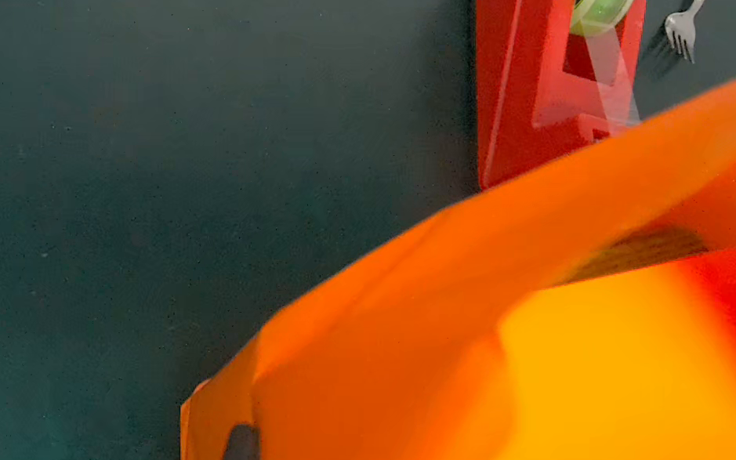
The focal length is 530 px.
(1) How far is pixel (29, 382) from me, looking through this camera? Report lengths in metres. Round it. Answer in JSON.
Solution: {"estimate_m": 0.19}
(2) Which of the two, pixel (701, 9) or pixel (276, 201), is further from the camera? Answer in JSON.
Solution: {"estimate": "pixel (701, 9)"}
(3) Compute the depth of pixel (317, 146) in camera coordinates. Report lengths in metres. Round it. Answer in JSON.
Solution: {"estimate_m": 0.27}
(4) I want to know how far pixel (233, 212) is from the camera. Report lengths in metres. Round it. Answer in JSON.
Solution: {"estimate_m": 0.24}
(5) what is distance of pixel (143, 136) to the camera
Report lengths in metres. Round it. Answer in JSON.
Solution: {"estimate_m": 0.23}
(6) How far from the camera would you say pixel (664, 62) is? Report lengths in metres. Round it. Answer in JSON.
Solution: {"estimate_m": 0.39}
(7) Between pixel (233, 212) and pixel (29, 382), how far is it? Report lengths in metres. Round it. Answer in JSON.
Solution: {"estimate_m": 0.11}
